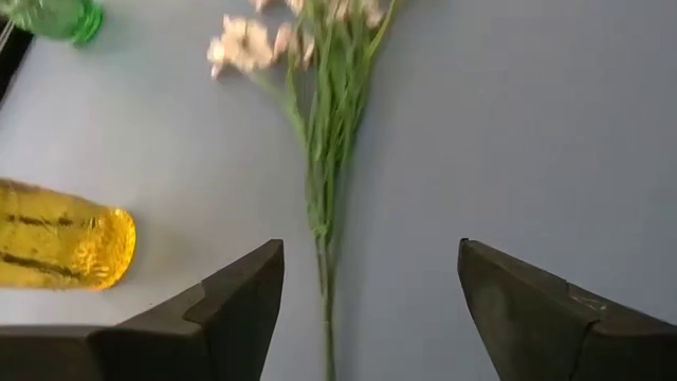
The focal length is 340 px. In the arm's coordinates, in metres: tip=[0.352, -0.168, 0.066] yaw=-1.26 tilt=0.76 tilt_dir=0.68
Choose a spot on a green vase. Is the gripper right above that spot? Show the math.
Green vase: pixel (57, 19)
Spot straight below the gripper: (406, 275)
Error right in the picture ≈ -0.315 m
Error up in the picture ≈ 0.252 m
Picture right, in the arm's axes = (cos(yaw), sin(yaw)) = (cos(-1.26), sin(-1.26)) = (0.306, -0.952)
Picture up, in the arm's axes = (-sin(yaw), cos(yaw)) = (0.952, 0.306)
Move = error right × picture right + error up × picture up = -0.315 × (0.306, -0.952) + 0.252 × (0.952, 0.306) = (0.144, 0.377) m
Target = tip + move = (0.352, -0.168) + (0.144, 0.377) = (0.496, 0.209) m
Length of the move = √(0.144² + 0.377²) = 0.404 m
Lined up (within 0.02 m)? 0.404 ≥ 0.02, so no
